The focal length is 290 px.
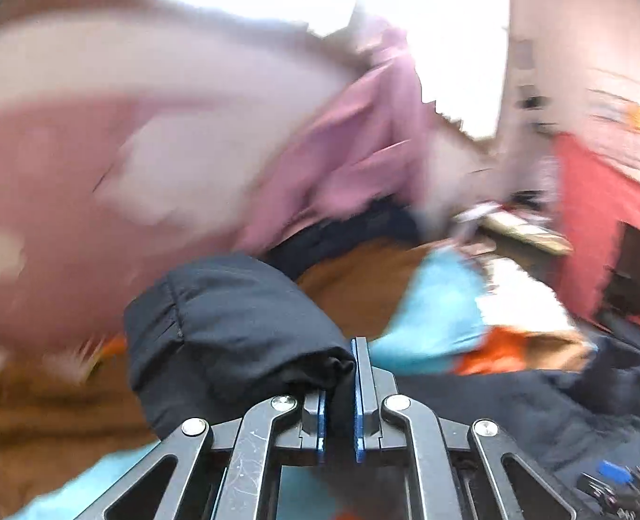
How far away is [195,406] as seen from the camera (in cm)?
10.2

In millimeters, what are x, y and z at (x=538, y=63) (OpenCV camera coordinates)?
(1353, -1285, 1126)

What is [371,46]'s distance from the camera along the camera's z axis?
51.5cm

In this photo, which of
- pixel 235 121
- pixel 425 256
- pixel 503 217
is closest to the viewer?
pixel 235 121

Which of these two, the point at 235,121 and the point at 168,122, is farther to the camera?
the point at 235,121

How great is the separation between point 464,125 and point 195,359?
1015mm

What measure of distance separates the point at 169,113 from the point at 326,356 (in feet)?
1.37

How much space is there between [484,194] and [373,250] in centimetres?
85.6

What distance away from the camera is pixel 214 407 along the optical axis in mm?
101

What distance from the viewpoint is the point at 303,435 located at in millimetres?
71

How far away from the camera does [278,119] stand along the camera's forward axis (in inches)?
17.85

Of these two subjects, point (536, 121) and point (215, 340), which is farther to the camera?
point (536, 121)

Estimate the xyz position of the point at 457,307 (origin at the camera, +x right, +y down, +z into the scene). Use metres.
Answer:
(0.226, 0.077, 0.437)

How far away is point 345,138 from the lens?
511 millimetres

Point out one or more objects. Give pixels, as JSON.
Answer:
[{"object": "red cloth", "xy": [618, 218]}, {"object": "black office chair", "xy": [633, 284]}]

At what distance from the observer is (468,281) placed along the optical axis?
477mm

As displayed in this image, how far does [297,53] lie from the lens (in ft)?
1.38

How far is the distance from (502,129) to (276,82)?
108.5 centimetres
